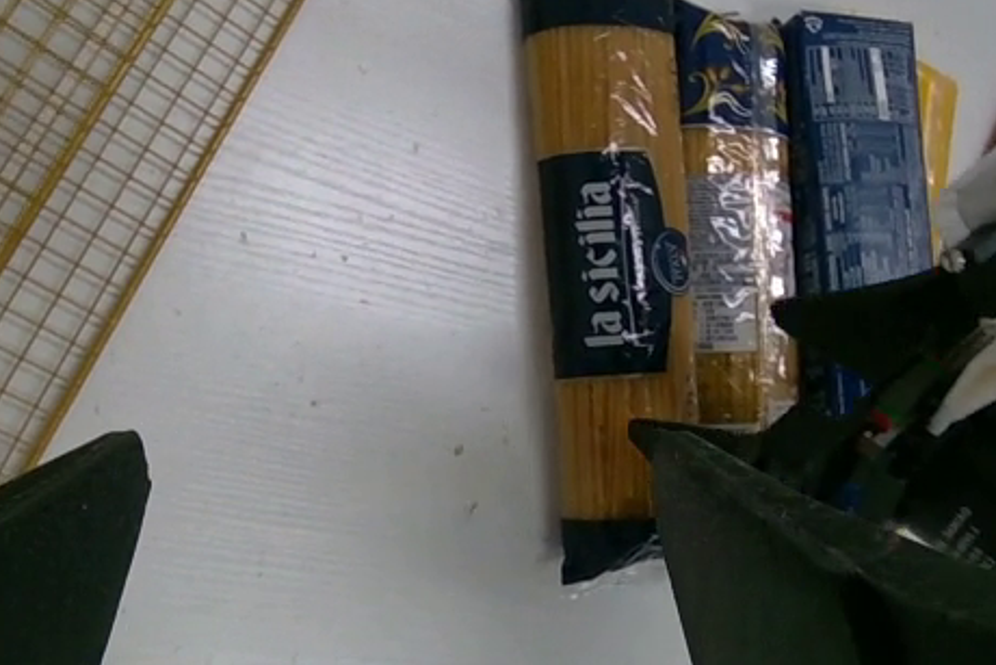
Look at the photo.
To extend this photo's scene beyond the la sicilia pack, continuing away from the gripper, should I add canvas on the left or right edge?
Right
If a plan requires the la sicilia pack to be left of the gripper in the camera view, is that requirement met?
No
If the left and right halves of the photo were swapped, would the dark blue box at (852, 150) end up in the right half?
No
